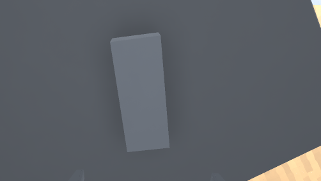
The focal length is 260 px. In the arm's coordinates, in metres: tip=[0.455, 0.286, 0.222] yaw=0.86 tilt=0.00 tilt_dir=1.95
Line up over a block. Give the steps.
Block: at (141, 90)
Going straight down, the gripper lands at: (141, 93)
Offset right in the picture: about 0.000 m
Offset up in the picture: about 0.004 m
Picture right, in the arm's axes = (cos(yaw), sin(yaw)) = (cos(0.86), sin(0.86)) = (0.652, 0.758)
Picture up, in the arm's axes = (-sin(yaw), cos(yaw)) = (-0.758, 0.652)
Move = offset right * picture right + offset up * picture up = 0.000 * (0.652, 0.758) + 0.004 * (-0.758, 0.652) = (-0.003, 0.003) m
New position = tip + move = (0.455, 0.286) + (-0.003, 0.003) = (0.452, 0.289) m
Length of the move = sqrt((-0.003)^2 + 0.003^2) = 0.004 m
Lined up to begin with (within 0.02 m)? 0.004 < 0.02, so yes
